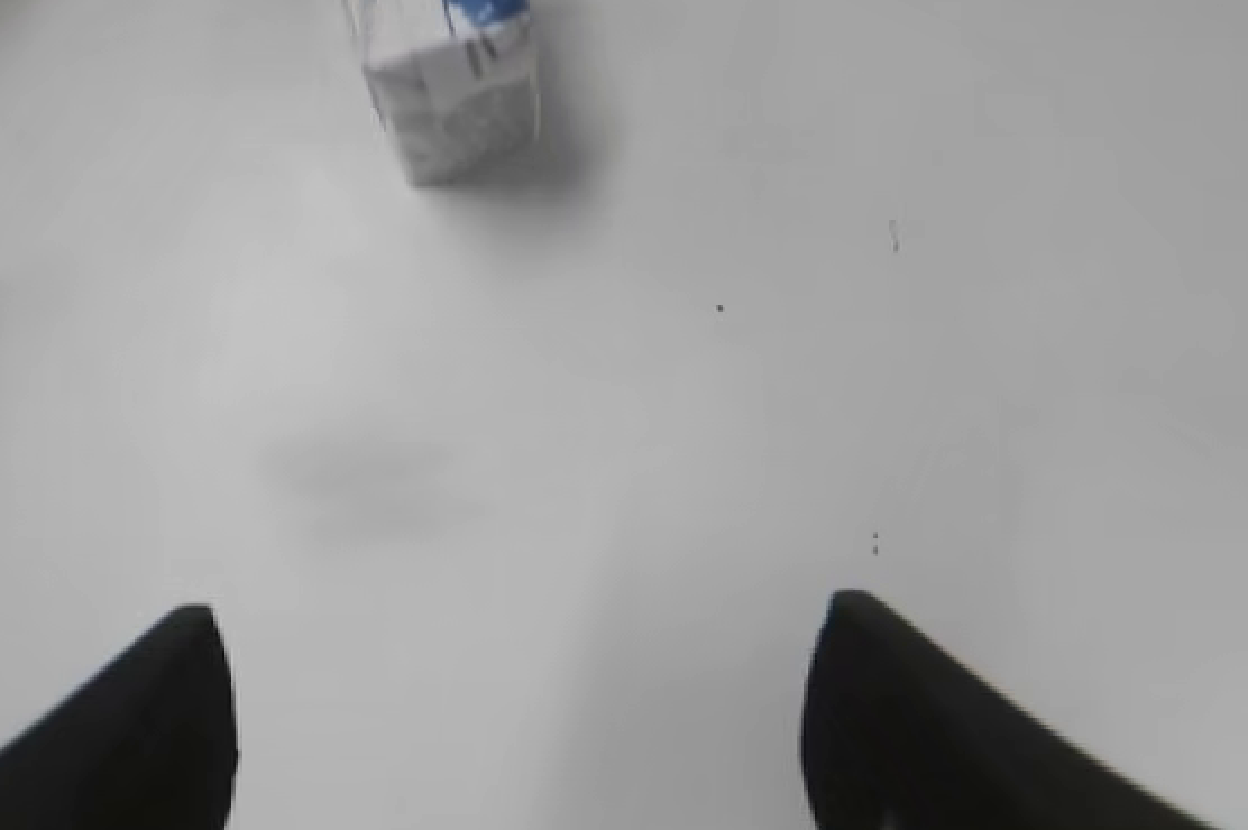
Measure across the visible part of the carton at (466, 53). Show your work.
Real size ≈ 3.5 cm
Edges: (366, 82), (532, 34)
Size in pixels = √((532 - 366)² + (82 - 34)²) = 173 px
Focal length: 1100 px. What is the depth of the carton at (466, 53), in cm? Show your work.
Distance from the camera = focal length · real size / size in pixels = 1100 · 3.5 / 173 = 22.3 cm
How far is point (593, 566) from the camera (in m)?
0.319
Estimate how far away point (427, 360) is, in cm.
31.8
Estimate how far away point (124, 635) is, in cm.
32.1
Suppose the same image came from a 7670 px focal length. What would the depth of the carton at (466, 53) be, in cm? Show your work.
Distance from the camera = focal length · real size / size in pixels = 7670 · 3.5 / 173 = 155.2 cm
